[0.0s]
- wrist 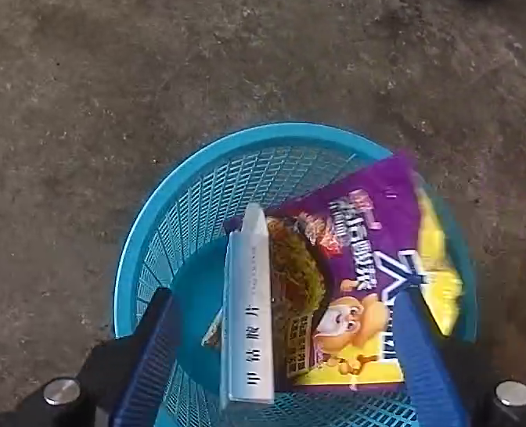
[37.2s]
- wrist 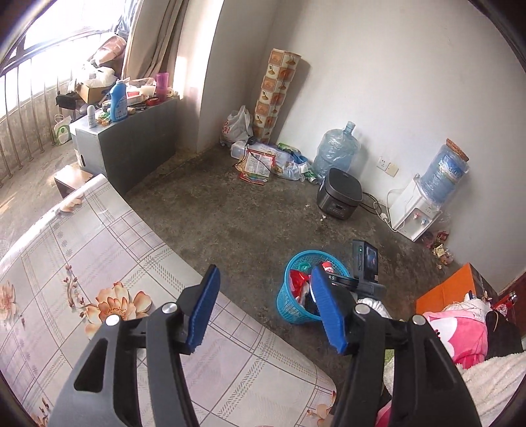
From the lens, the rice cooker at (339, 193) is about forty inches away.
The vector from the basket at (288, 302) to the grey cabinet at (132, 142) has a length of thirty-eight inches.
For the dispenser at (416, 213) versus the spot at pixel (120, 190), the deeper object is the dispenser at (416, 213).
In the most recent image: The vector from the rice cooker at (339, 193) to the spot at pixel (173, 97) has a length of forty-three inches.
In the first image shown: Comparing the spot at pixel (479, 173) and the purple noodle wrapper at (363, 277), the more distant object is the spot at pixel (479, 173).
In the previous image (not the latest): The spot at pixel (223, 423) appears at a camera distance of fourteen inches.
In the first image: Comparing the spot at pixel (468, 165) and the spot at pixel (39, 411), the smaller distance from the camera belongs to the spot at pixel (39, 411).
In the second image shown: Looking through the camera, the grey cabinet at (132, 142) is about thirty inches away.
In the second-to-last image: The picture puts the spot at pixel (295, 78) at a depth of twenty-three inches.
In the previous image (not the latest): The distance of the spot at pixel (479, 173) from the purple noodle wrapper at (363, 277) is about fourteen inches.
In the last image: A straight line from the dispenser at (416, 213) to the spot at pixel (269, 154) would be forty-four inches long.
